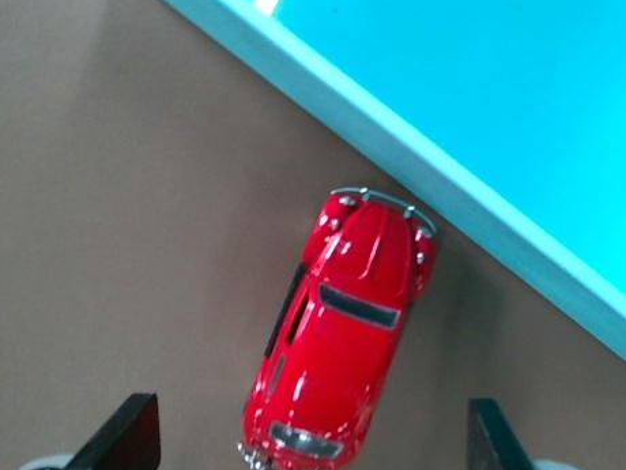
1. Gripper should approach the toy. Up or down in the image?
up
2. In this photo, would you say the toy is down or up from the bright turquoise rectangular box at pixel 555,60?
down
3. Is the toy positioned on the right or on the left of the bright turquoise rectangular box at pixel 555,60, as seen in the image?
left
